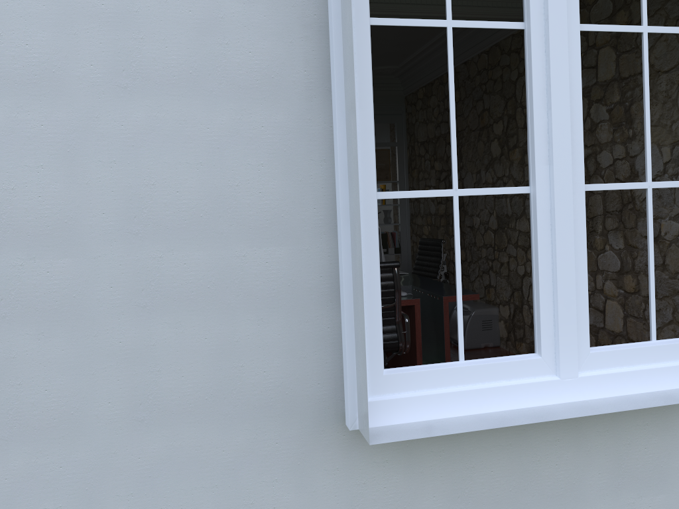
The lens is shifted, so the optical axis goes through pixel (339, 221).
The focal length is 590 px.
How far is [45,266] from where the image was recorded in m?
1.74

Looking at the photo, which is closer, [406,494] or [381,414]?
[381,414]

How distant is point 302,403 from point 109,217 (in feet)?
2.77

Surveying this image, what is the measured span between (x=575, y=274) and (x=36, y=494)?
1821 millimetres

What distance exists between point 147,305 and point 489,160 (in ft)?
14.1

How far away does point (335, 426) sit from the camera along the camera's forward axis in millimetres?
1938

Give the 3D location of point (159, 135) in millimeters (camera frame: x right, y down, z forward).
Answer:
(-552, -265, 1802)

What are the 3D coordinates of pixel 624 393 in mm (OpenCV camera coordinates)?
(980, 591, 2020)

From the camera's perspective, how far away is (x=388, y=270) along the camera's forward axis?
3631 mm

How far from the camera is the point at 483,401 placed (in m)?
1.91

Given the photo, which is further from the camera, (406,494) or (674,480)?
(674,480)

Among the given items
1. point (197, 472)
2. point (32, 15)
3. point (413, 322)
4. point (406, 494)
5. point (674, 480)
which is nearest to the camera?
point (32, 15)

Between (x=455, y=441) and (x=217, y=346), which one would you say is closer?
(x=217, y=346)

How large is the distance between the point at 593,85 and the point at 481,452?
2.89 m

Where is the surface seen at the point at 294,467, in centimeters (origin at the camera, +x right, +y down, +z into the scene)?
(-15, 80, 191)

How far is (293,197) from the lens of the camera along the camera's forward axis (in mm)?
1896

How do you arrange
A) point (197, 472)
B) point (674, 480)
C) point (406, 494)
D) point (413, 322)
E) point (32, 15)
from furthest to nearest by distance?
point (413, 322)
point (674, 480)
point (406, 494)
point (197, 472)
point (32, 15)

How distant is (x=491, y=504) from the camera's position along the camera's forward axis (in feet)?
6.78

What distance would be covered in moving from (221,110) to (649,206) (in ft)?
4.96

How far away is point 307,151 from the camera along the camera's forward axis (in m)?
1.90

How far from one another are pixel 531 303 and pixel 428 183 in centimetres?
248

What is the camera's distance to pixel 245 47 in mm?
1854

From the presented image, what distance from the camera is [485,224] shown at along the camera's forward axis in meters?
5.67
